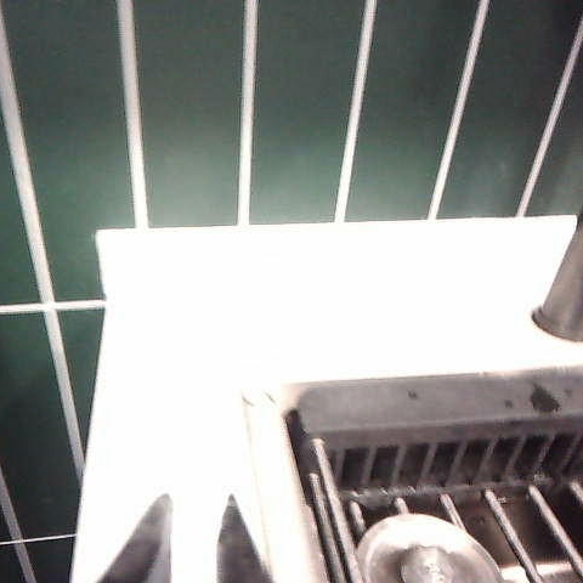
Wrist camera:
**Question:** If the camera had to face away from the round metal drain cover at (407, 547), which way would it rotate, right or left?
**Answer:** left

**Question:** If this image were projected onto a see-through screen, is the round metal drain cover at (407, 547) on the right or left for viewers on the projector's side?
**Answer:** right

